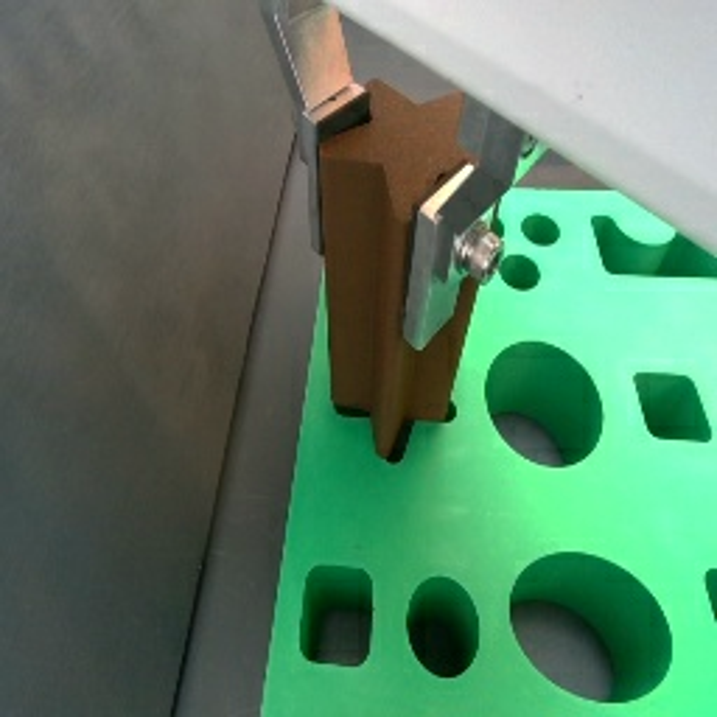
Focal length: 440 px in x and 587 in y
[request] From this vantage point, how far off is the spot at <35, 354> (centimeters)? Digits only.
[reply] 19.4
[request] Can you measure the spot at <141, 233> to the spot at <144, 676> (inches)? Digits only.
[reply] 6.8
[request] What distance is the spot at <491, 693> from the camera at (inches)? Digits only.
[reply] 5.9
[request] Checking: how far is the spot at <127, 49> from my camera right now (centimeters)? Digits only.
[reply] 28.2
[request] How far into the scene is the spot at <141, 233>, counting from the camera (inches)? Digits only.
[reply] 9.9
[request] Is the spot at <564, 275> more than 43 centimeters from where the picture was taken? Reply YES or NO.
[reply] NO
